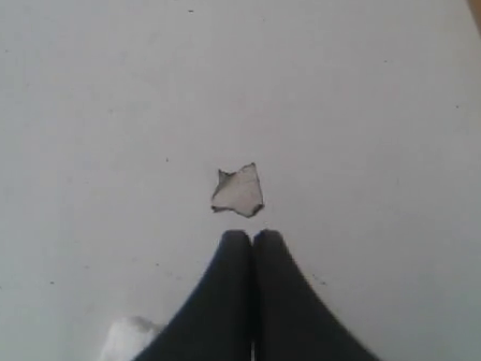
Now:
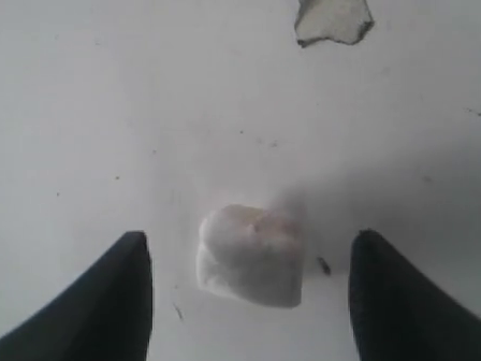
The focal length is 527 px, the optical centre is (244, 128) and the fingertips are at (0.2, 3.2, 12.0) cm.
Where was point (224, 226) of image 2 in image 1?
[132, 326]
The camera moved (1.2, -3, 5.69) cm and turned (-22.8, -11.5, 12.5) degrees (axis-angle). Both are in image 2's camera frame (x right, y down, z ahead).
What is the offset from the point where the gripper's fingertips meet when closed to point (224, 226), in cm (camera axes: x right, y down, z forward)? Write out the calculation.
Same point in image 1: (132, 326)
Lens distortion: small
Without the rotation = (132, 326) rotated by (22.8, 11.5, -12.5) degrees = (263, 114)
Parallax in y = 114 - 226 = -112 px
Pixels from centre = 114 - 128 = -14 px
Depth = (focal length * move down - pixels from centre * move ahead) / parallax = (527 * (-3) - (-14) * 5.69) / (-112) = (-1581 - (-79.66)) / (-112) = -1501.34 / (-112) = 13.4 cm
Right of the camera = (x - centre x) * depth / focal length = (224 - 244) * 13.4 / 527 = -0.5 cm
Down from the camera = (y - centre y) * depth / focal length = (226 - 128) * 13.4 / 527 = 2.5 cm
From the fingertips = (right, down, depth) - fingertips = (-0.5, 2.5, 13.4) - (0.2, 3.2, 12.0) = (-0.7, -0.7, 1.4) cm
Would closing now pinch that exact spot? no
